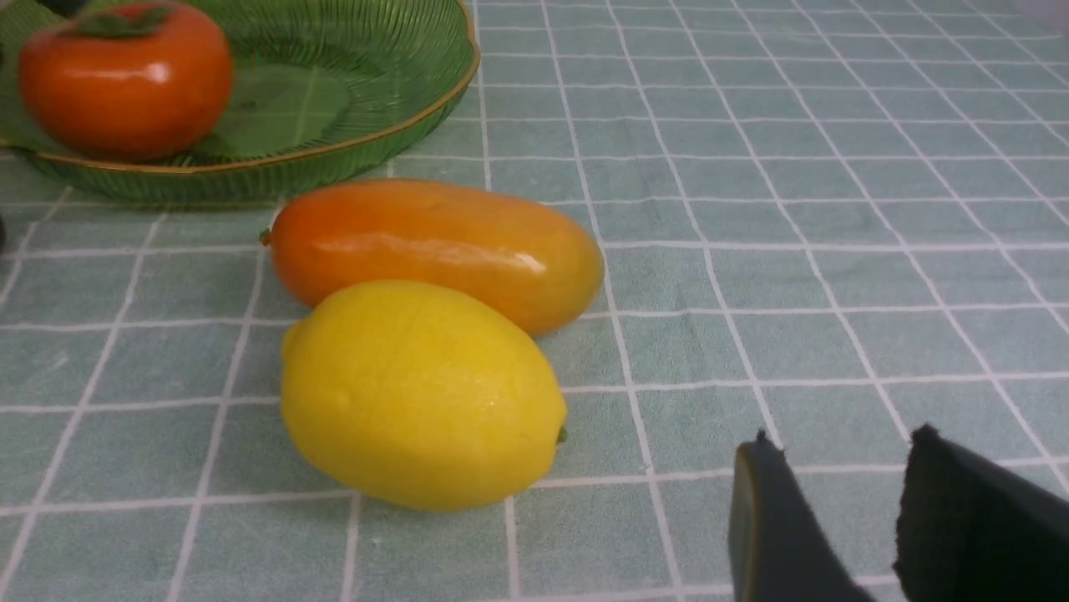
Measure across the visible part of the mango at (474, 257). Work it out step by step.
Actual size ≈ 11.8 cm
Endpoints: (271, 229), (603, 275)
Size in pixels = sqrt((603 - 271)^2 + (275 - 229)^2) = 335 px
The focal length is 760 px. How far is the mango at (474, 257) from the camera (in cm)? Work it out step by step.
Distance from the camera = focal length * actual size / size in pixels = 760 * 11.8 / 335 = 26.8 cm
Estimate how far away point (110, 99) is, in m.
0.309
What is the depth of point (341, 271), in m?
0.250
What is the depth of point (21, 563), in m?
0.220
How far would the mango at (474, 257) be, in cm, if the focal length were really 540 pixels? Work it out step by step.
Distance from the camera = focal length * actual size / size in pixels = 540 * 11.8 / 335 = 19.0 cm
